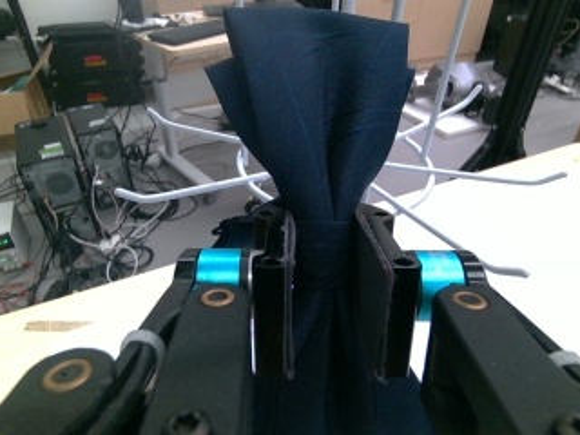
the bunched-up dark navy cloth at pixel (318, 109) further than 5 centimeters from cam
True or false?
true

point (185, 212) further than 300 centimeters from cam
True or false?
false

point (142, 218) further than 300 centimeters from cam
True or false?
false

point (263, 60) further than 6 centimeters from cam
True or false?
true

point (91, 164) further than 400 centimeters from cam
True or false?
false

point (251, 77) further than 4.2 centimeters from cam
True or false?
true

